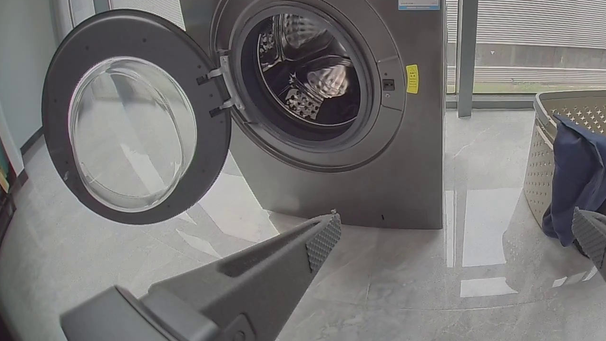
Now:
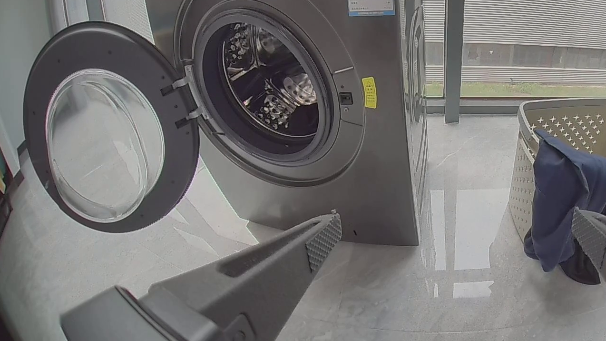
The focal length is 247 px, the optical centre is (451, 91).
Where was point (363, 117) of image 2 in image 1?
[404, 102]
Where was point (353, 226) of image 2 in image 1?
[380, 211]
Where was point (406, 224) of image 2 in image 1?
[433, 208]
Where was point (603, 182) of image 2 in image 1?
out of view
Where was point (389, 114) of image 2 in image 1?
[428, 99]
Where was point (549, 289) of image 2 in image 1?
[566, 266]
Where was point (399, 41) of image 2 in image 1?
[442, 33]
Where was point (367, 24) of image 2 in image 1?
[414, 17]
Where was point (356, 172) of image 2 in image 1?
[391, 155]
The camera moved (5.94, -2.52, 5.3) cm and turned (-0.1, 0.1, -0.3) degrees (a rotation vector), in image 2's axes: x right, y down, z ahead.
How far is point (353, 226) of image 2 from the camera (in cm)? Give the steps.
Same point in image 1: (380, 211)
Lens distortion: too large to triangulate
Depth ≈ 55.3 cm
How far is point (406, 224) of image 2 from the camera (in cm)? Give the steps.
Same point in image 1: (433, 208)
Lens distortion: too large to triangulate
Depth ≈ 54.7 cm
